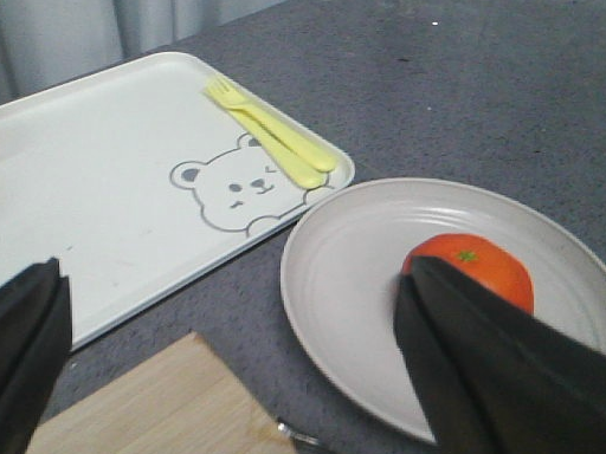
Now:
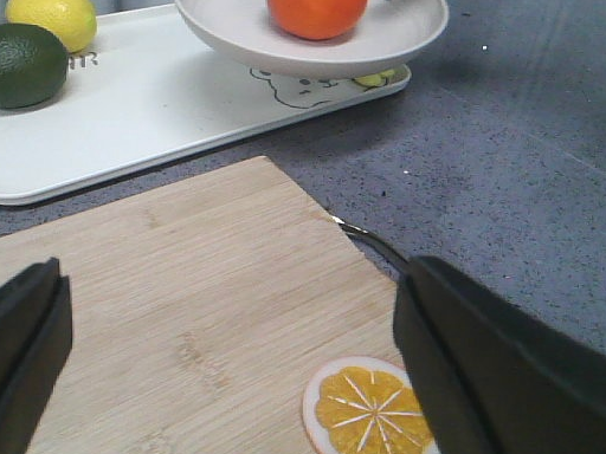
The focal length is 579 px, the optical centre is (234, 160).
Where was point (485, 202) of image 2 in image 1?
hidden
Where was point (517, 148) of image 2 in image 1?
hidden
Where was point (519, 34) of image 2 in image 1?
[461, 84]
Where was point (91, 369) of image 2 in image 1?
out of view
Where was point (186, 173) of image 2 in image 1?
[99, 363]
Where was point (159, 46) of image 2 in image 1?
[59, 148]
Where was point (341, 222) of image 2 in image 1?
[296, 428]
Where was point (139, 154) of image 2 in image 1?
hidden
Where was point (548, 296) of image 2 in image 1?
out of view
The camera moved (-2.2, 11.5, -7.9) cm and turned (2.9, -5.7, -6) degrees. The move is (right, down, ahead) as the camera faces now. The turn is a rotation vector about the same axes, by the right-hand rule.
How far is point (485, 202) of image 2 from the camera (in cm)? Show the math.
Same point in image 1: hidden, so can't triangulate
Depth by eye ≈ 38.5 cm
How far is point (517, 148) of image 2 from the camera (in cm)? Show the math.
Same point in image 1: hidden, so can't triangulate
Depth by eye ≈ 44.0 cm
